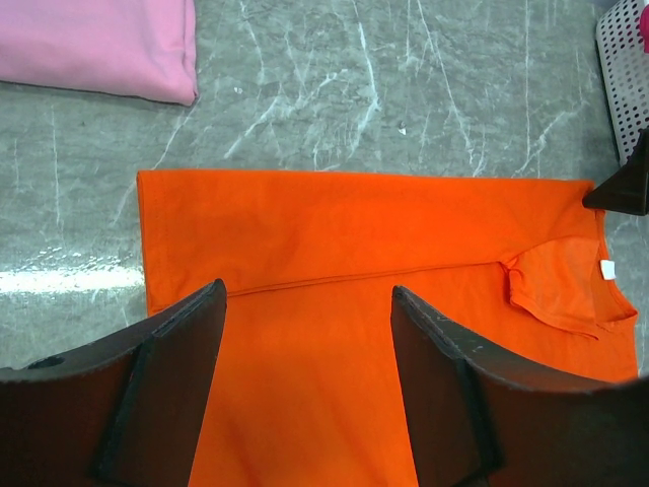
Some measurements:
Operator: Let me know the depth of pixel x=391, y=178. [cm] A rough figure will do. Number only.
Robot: 40
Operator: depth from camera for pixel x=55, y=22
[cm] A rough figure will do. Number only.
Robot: 26
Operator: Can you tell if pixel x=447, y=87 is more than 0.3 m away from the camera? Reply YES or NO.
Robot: YES
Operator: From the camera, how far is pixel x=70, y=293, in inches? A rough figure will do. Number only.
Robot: 11
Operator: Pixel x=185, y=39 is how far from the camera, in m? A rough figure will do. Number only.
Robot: 0.32
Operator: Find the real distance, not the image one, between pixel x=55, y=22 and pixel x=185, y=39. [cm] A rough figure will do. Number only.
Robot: 9
